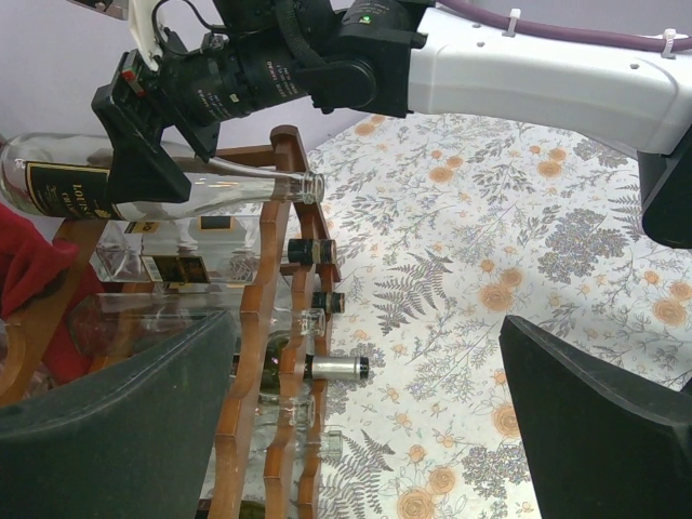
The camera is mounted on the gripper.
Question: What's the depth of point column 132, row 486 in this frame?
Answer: 8.7 cm

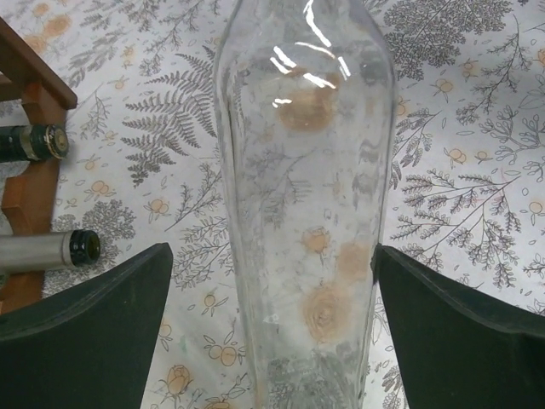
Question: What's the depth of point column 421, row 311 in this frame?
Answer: 10.3 cm

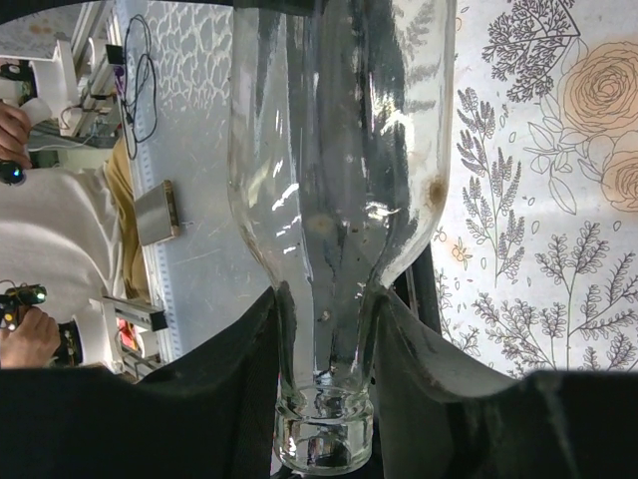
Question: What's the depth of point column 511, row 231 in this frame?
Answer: 22.7 cm

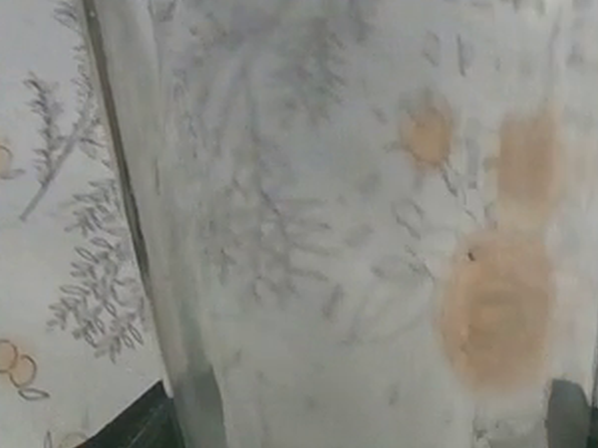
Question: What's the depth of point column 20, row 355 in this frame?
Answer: 25.8 cm

